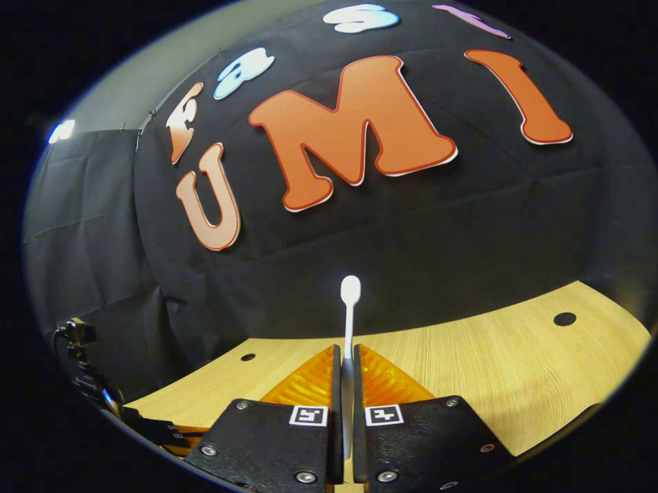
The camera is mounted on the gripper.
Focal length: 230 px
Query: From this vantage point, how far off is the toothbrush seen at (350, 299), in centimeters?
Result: 16.6
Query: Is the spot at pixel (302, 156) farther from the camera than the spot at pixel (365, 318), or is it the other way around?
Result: spot at pixel (365, 318)
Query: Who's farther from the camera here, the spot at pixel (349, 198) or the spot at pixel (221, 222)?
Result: spot at pixel (221, 222)
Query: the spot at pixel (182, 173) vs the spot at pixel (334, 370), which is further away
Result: spot at pixel (182, 173)
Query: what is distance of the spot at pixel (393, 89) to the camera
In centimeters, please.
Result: 31.2
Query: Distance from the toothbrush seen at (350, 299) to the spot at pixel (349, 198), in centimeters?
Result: 32.0
